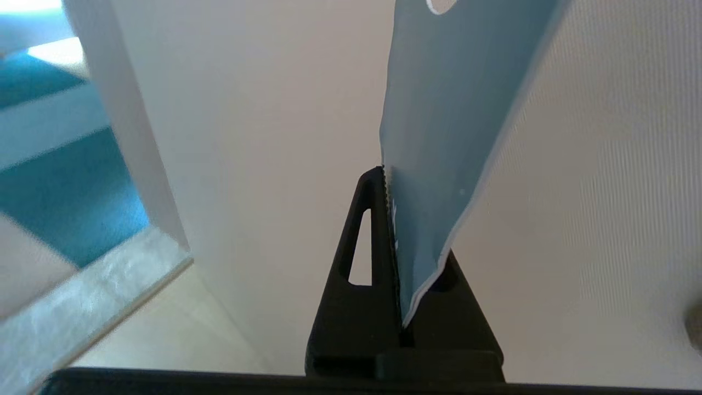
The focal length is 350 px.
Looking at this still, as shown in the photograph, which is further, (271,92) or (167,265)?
(167,265)

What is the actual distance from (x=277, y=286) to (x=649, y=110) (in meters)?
0.56

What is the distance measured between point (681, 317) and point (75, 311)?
4.247ft

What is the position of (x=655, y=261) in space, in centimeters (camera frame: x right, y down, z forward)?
(15.0, 3.1, 17.3)

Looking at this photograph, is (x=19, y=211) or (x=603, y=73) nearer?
(x=603, y=73)

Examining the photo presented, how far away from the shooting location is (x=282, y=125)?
0.37 metres

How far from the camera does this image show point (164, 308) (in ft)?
3.48

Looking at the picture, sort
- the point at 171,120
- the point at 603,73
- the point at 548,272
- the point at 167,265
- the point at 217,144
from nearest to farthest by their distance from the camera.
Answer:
the point at 603,73 → the point at 548,272 → the point at 217,144 → the point at 171,120 → the point at 167,265

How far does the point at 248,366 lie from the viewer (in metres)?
0.96

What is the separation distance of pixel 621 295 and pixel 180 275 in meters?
1.20

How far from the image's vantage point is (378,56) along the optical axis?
23.8cm

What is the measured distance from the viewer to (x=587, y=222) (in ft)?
0.61

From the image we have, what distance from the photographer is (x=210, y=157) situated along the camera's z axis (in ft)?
1.91

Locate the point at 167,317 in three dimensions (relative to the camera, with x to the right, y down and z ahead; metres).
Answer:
(-0.540, 0.349, 1.039)

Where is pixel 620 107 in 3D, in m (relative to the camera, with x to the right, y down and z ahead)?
(0.118, -0.040, 0.154)

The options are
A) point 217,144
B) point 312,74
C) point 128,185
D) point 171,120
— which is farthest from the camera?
point 128,185

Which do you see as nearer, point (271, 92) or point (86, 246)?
point (271, 92)

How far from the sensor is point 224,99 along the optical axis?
44.5cm

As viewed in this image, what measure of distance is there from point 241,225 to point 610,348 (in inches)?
20.78

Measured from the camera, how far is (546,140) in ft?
0.60

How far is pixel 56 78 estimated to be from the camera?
205.3 cm

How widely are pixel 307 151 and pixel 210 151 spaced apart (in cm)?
27.5
